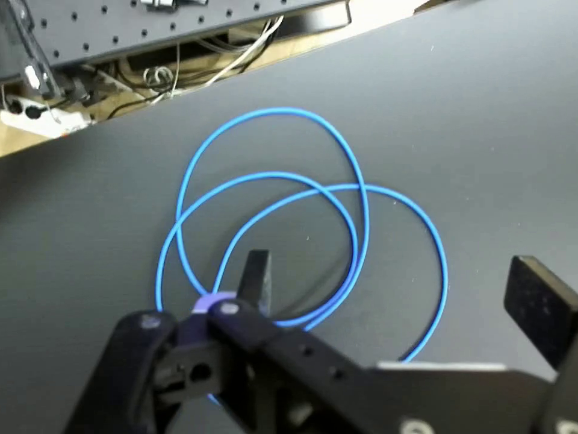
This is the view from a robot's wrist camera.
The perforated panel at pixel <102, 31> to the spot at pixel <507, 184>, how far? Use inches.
20.3 in
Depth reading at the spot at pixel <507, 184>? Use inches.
22.7 in
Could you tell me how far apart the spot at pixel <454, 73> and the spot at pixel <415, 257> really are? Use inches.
9.4 in
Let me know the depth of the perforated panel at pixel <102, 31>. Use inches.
18.1 in
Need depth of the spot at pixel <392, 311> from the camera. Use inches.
23.7 in
